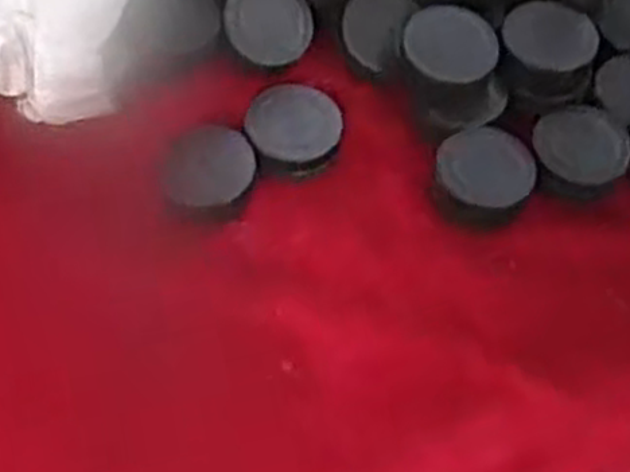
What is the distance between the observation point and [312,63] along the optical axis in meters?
0.357

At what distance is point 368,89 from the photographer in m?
0.358

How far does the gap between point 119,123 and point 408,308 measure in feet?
0.371

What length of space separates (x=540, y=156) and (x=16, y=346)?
0.182 metres

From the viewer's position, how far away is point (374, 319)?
1.034 ft

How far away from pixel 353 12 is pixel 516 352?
0.133 m

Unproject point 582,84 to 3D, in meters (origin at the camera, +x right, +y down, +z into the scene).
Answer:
(0.091, -0.052, 0.353)

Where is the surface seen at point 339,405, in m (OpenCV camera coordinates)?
(0.007, 0.051, 0.301)

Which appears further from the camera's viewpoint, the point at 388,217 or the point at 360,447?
the point at 388,217

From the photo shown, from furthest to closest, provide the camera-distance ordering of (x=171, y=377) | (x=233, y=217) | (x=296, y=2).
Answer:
(x=296, y=2) → (x=233, y=217) → (x=171, y=377)

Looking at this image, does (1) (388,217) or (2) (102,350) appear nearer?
(2) (102,350)

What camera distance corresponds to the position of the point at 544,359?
31.8cm

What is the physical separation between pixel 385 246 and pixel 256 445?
7.9cm

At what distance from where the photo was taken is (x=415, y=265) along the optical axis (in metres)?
0.325

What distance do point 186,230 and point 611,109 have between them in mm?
152

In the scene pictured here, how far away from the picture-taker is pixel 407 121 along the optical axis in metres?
0.353

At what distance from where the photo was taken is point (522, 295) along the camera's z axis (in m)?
0.326

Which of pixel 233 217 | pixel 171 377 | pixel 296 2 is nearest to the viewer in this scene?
pixel 171 377

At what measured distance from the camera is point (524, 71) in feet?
1.157

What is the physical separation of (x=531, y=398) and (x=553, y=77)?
11.2cm

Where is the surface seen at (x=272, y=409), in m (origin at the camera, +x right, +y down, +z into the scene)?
(-0.012, 0.051, 0.296)

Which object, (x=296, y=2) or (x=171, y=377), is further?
(x=296, y=2)

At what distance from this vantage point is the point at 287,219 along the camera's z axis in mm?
329
